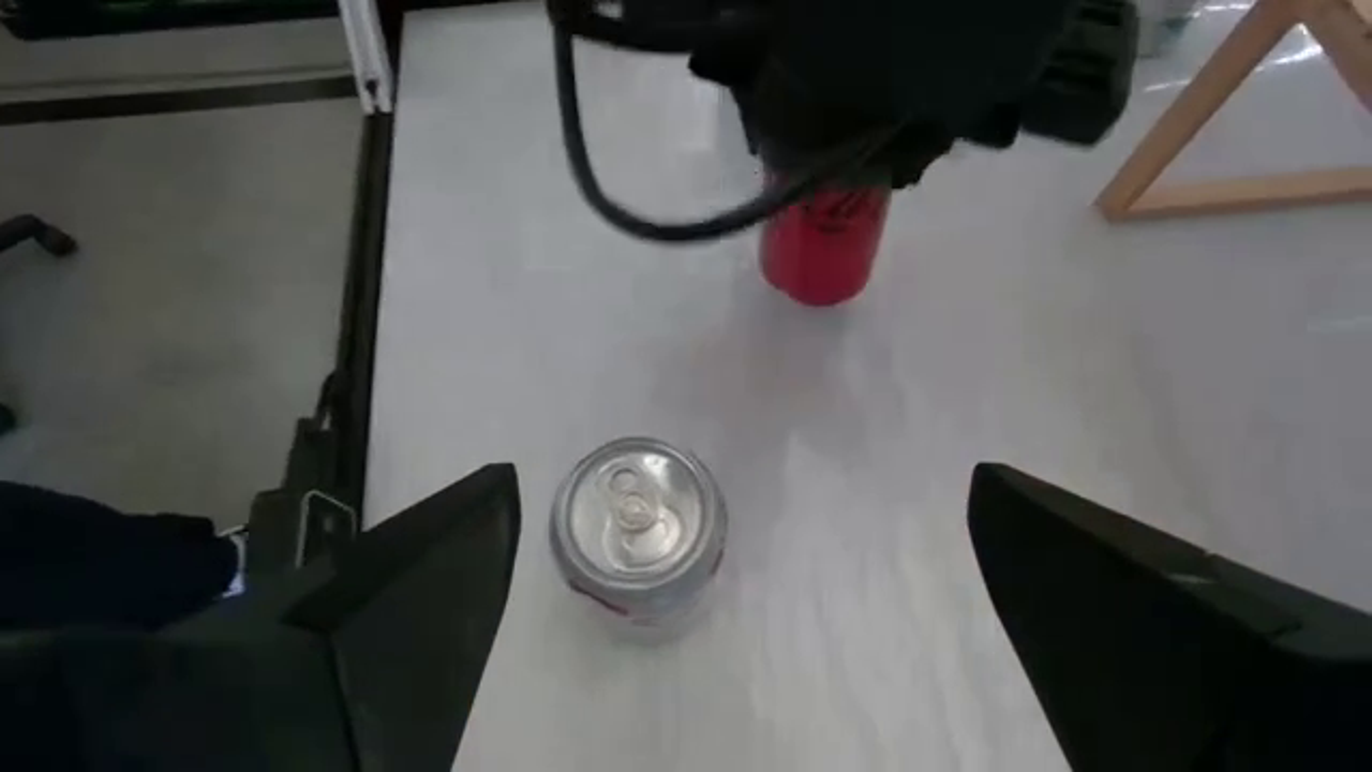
Q1. I'm wondering whether the silver can located at x=639, y=517 is less wide than 0.2 m. Reply YES or NO.
A1. YES

Q2. Compare the depth of the silver can located at x=639, y=517 and the red can located at x=822, y=239. Which is farther?
A2. The red can

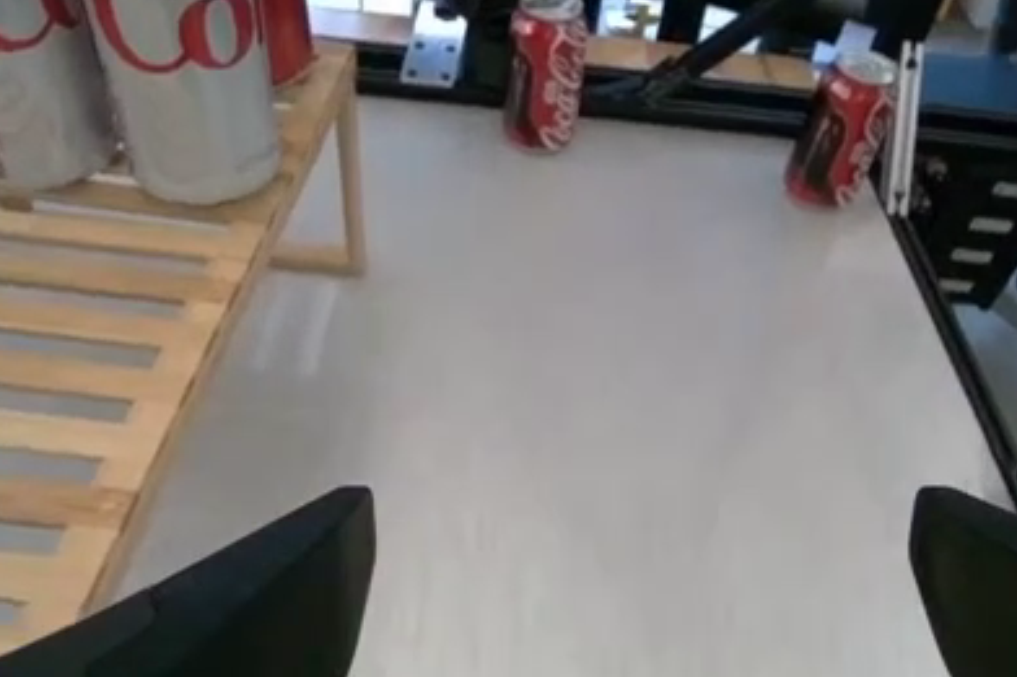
Q3. I'm wondering whether the red can located at x=839, y=146 is less wide than 0.1 m. Reply YES or NO.
A3. YES

